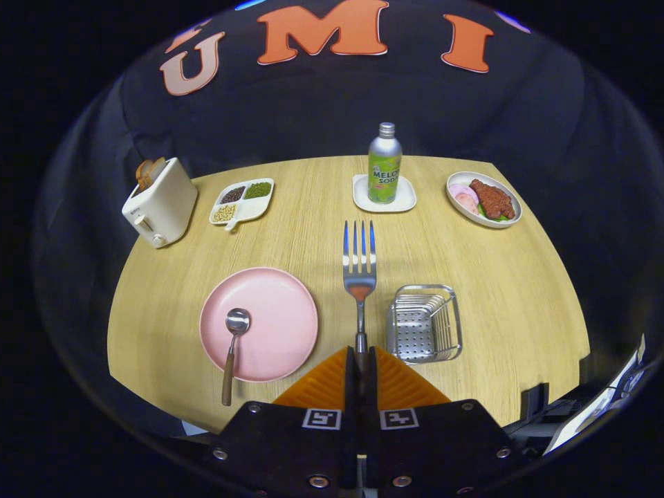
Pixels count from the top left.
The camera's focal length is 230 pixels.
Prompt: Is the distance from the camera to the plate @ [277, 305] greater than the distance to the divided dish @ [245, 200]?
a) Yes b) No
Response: b) No

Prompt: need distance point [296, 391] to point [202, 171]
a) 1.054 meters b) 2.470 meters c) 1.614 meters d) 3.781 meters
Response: a) 1.054 meters

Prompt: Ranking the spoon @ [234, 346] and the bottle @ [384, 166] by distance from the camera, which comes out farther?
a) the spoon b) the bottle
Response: b) the bottle

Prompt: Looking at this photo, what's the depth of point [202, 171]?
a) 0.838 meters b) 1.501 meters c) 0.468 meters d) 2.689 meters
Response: a) 0.838 meters

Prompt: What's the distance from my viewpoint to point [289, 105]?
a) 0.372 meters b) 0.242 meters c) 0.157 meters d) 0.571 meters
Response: d) 0.571 meters

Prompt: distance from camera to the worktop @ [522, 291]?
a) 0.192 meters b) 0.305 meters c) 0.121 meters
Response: b) 0.305 meters

